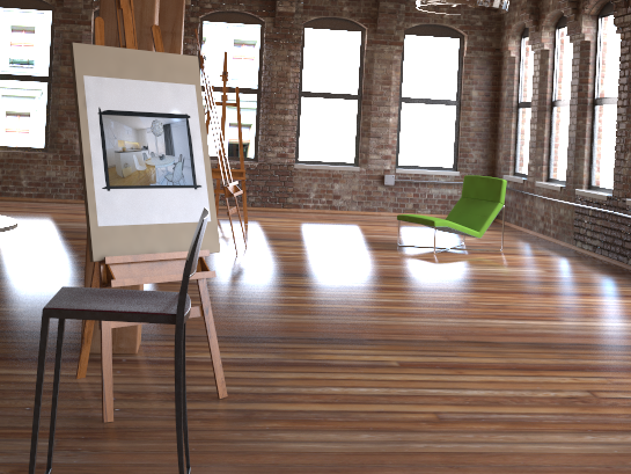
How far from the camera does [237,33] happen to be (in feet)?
48.2

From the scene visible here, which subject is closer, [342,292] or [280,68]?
[342,292]

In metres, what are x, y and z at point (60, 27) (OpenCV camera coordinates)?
(-3.55, -2.92, 14.26)

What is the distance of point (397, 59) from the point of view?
1482 centimetres

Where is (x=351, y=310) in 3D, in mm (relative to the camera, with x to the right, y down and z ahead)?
(251, 498, 7185)

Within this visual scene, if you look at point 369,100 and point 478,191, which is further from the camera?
point 369,100

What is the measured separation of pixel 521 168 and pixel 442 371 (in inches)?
363

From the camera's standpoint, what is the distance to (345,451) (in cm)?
411

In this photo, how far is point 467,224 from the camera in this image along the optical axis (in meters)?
11.1

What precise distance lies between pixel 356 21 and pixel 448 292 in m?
7.41

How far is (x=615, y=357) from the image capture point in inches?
237

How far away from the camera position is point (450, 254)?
419 inches

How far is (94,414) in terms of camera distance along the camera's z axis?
4472mm

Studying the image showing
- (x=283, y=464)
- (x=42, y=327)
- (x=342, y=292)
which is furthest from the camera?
(x=342, y=292)

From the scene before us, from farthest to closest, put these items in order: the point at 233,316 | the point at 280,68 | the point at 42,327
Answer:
1. the point at 280,68
2. the point at 233,316
3. the point at 42,327

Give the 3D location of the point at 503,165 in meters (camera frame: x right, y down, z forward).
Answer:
(2.71, -1.03, 14.69)

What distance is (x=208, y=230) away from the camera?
484cm

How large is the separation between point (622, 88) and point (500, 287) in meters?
3.13

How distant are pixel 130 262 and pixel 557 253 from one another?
754 cm

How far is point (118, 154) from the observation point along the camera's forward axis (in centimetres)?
454

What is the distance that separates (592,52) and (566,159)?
1511mm

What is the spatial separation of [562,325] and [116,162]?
364cm

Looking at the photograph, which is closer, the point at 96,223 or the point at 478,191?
the point at 96,223
